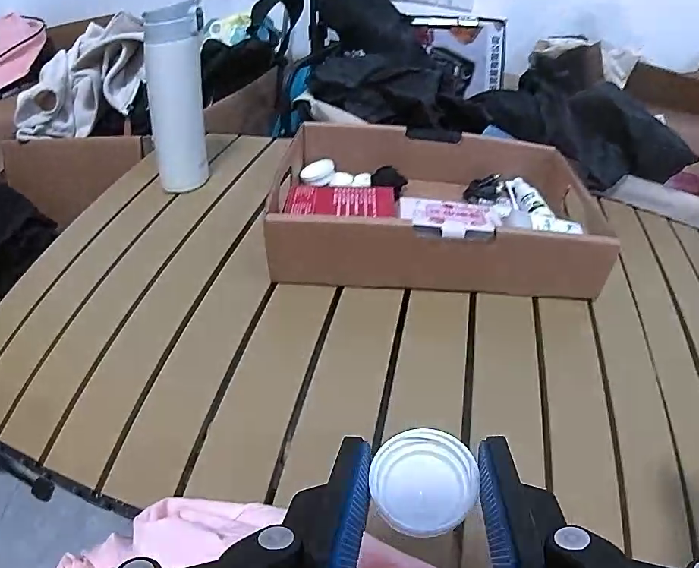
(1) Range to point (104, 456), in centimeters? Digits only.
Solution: 28.1
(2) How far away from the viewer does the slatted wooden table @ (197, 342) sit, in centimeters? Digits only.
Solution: 36.4
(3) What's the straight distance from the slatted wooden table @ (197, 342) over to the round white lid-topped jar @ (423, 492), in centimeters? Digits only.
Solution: 29.3
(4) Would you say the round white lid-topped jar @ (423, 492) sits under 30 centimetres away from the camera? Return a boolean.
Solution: True
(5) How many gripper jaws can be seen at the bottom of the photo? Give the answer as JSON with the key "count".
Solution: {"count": 2}
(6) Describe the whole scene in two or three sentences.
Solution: A gripper holds a round white object above a tan slatted table, with some pink fabric near the bottom edge. Further back on the table are a tall pale bottle and an open container of assorted small items. Clothes, bags and more boxes are piled up in the background.
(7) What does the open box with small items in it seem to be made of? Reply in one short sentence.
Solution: It seems to be made of brown cardboard.
